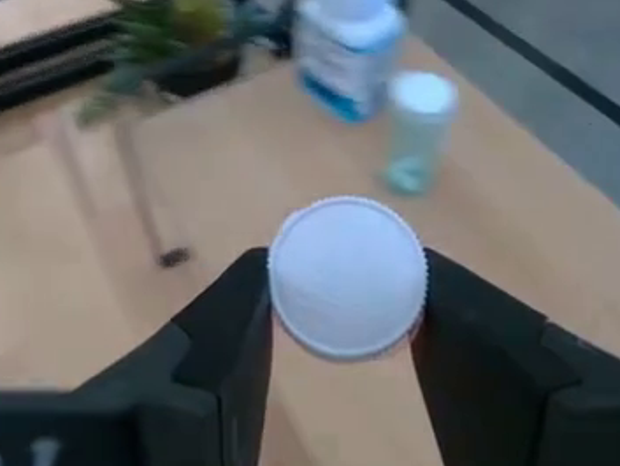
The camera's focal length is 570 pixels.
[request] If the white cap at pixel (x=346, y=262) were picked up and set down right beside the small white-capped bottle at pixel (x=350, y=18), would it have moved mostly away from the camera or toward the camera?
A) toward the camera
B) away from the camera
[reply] B) away from the camera
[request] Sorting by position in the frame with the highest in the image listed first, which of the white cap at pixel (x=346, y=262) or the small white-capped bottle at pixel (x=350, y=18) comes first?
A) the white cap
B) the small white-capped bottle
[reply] B) the small white-capped bottle
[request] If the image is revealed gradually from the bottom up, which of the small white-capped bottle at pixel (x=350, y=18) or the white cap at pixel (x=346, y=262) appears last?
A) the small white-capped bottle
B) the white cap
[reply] A) the small white-capped bottle
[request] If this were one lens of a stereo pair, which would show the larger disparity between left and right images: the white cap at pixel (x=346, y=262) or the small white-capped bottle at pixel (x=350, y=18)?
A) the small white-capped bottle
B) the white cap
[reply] B) the white cap
